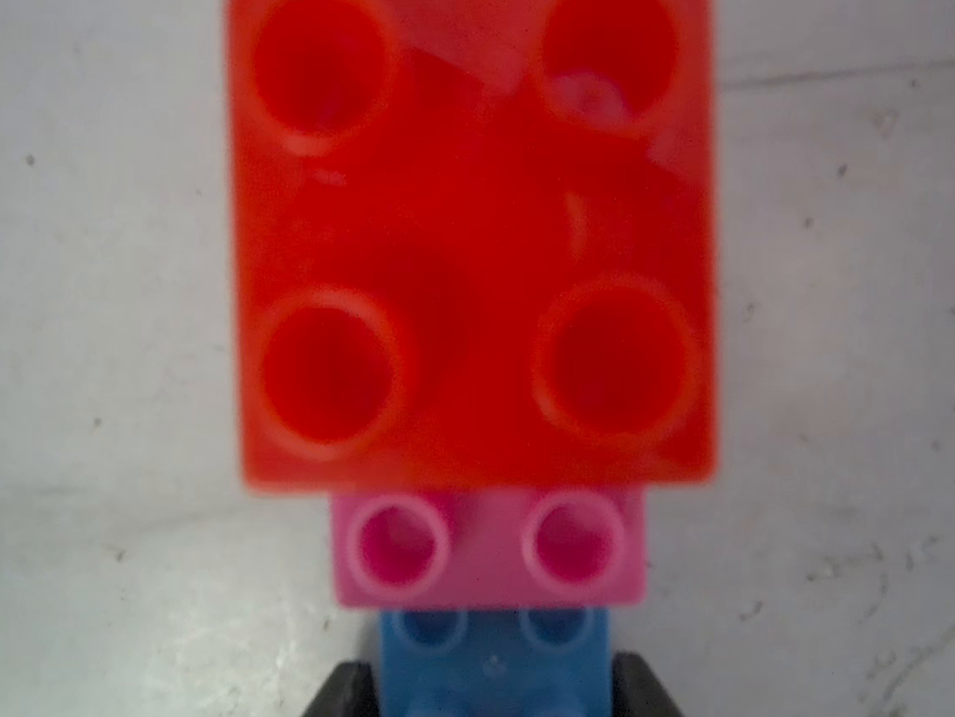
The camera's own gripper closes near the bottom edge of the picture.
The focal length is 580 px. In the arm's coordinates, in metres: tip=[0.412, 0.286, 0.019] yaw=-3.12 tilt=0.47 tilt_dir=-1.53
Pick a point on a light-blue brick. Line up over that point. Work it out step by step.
Light-blue brick: pixel (497, 705)
Spot straight below the gripper: (489, 691)
Gap right in the image ≈ 0.001 m
Gap up in the image ≈ 0.008 m (measured in the arm's xy plane; from this camera angle, the point appears below the landing spot)
Image right, in the arm's axes = (cos(yaw), sin(yaw)) = (cos(-3.12), sin(-3.12)) = (-1.000, -0.022)
Image up, in the arm's axes = (-sin(yaw), cos(yaw)) = (0.022, -1.000)
Move = gap right × image right + gap up × image up = 0.001 × (-1.000, -0.022) + 0.008 × (0.022, -1.000) = (-0.001, -0.008) m
Target = tip + move = (0.412, 0.286) + (-0.001, -0.008) = (0.411, 0.278) m
Length of the move = √((-0.001)² + (-0.008)²) = 0.008 m
Lined up to begin with (within 0.02 m)? 0.008 < 0.02, so yes
